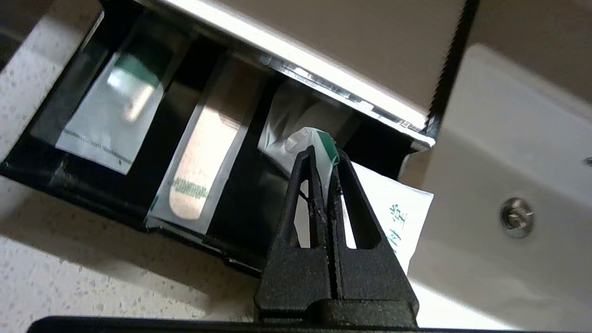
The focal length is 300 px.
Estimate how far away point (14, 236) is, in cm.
18.8
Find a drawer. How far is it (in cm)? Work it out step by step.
Position in the image: (136, 144)
Opposite edges: (228, 263), (237, 38)
Size in the image = sqrt((237 - 228)^2 + (263 - 38)^2) = 225 px
True size: about 14.0 cm
Depth = focal length * true size / size in the image = 300 * 14.0 / 225 = 18.7 cm
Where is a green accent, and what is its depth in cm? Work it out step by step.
Position in the image: (183, 186)
Opposite edges: (173, 183), (206, 194)
Size in the image = sqrt((206 - 173)^2 + (194 - 183)^2) = 35 px
True size: about 2.3 cm
Depth = focal length * true size / size in the image = 300 * 2.3 / 35 = 19.7 cm
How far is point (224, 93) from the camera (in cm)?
20.5
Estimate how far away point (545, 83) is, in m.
0.309
